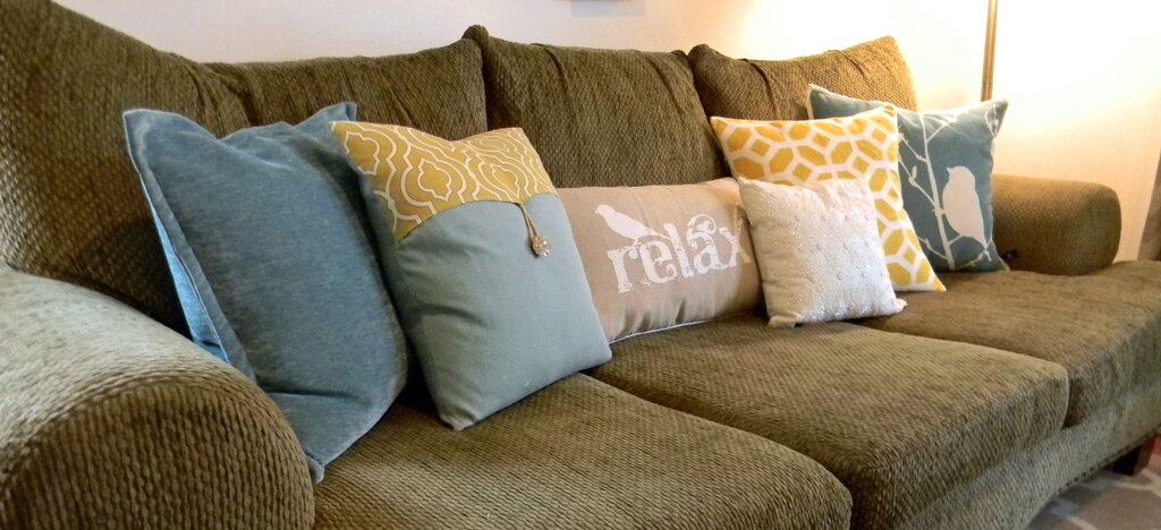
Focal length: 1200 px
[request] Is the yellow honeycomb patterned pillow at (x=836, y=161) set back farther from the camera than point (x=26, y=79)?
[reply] Yes.
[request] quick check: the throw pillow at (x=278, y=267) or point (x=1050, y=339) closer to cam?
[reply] The throw pillow at (x=278, y=267) is closest.
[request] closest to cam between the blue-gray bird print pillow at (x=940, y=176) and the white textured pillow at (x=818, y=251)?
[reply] Should be the white textured pillow.
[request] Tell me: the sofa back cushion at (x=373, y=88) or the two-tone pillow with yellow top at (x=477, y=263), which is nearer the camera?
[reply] the two-tone pillow with yellow top
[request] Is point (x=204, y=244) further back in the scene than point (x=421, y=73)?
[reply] No.
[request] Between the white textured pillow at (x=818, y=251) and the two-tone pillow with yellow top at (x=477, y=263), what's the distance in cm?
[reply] I get 73cm.
